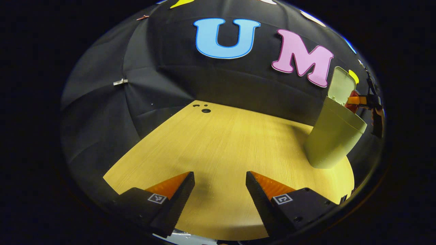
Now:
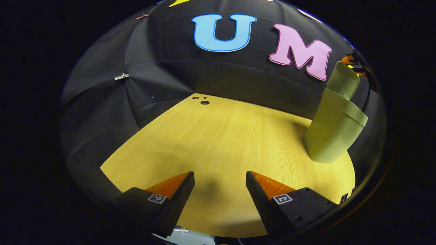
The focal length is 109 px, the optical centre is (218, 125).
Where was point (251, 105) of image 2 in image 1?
[252, 113]
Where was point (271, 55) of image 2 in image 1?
[274, 63]
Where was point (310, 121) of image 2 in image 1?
[311, 128]
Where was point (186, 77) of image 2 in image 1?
[187, 84]
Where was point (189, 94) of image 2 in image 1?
[190, 101]
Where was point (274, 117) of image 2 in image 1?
[275, 124]
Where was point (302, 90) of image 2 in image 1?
[303, 97]
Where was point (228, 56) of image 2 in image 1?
[230, 63]
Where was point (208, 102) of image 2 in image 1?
[209, 110]
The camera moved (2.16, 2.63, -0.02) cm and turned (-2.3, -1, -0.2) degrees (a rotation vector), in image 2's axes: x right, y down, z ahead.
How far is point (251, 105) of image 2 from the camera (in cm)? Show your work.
In image 1: (252, 113)
Lens distortion: small
With the camera's turn undone = (252, 113) rotated by (2.3, 1, 0.2) degrees = (254, 109)
Disparity in y = 109 − 105 = 4 px, too small to triangulate
Depth by eye ≈ 65.3 cm
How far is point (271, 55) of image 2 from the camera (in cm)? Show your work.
In image 1: (274, 63)
Lens distortion: too large to triangulate
Depth by eye ≈ 38.1 cm
